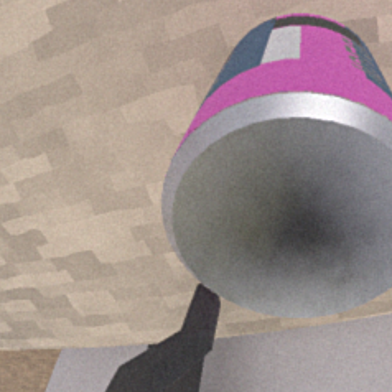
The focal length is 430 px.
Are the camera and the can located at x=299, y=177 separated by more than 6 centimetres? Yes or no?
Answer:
yes
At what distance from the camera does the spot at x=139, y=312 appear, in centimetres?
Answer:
About 31.5 centimetres from the camera.
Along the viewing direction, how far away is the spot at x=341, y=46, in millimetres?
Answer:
Looks like 128 millimetres.
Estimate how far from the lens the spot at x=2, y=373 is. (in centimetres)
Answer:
It's about 209.5 centimetres away.
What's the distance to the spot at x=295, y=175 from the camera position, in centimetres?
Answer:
About 9.6 centimetres from the camera.
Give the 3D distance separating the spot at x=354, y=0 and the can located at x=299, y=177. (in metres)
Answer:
approx 0.115 metres
